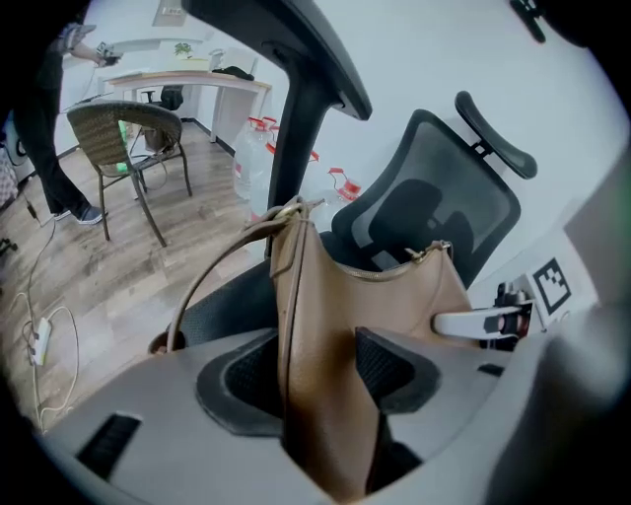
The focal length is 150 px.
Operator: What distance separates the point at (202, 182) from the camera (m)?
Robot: Roughly 0.915 m.
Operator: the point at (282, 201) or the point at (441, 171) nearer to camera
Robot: The point at (282, 201).
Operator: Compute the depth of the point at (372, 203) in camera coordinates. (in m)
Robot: Roughly 0.397 m.
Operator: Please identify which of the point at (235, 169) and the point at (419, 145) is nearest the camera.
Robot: The point at (419, 145).
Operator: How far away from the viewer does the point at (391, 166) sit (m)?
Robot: Roughly 0.375 m.
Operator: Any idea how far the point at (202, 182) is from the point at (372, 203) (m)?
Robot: Roughly 1.233 m.
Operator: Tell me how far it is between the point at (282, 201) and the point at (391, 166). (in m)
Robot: Roughly 0.366 m.
